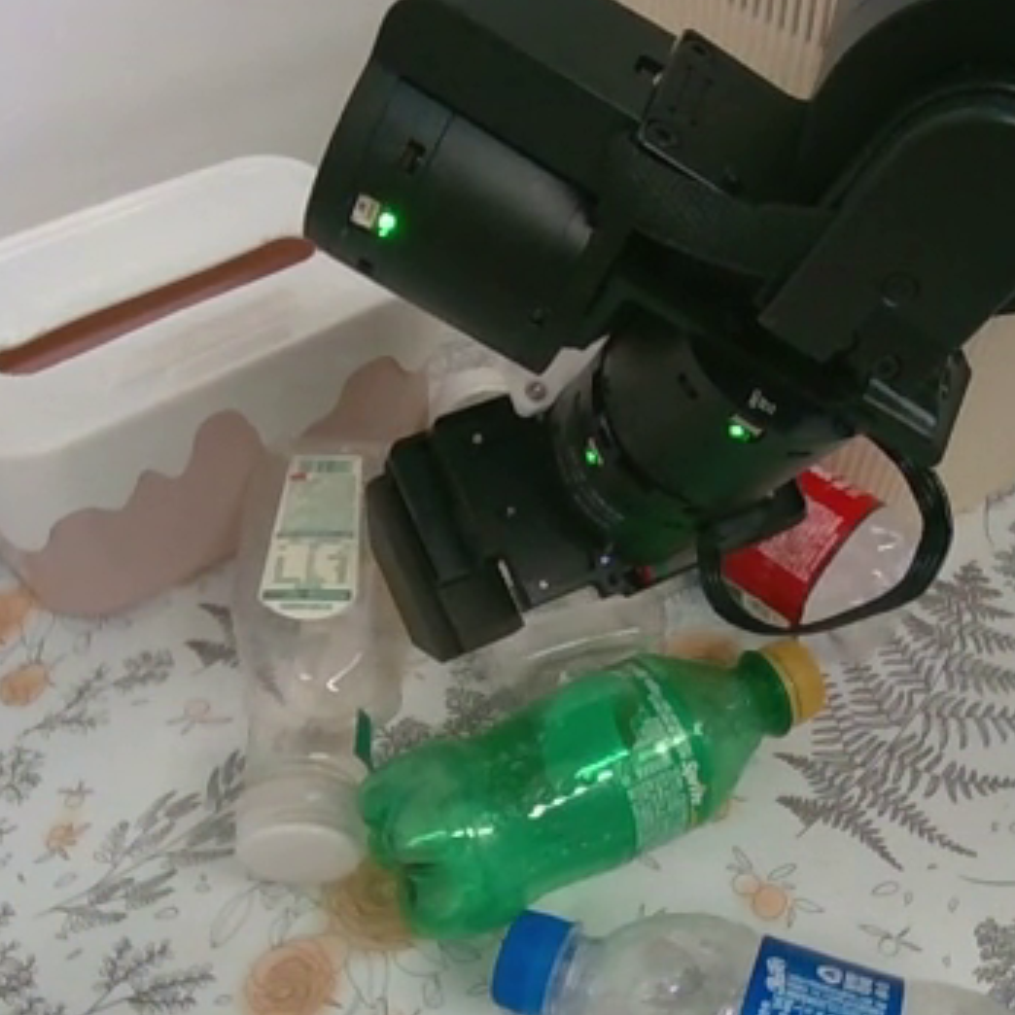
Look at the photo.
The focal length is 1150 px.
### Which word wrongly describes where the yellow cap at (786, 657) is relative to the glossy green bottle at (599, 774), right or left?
left

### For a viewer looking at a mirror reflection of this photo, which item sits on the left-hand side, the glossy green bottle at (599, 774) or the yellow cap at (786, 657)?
the yellow cap

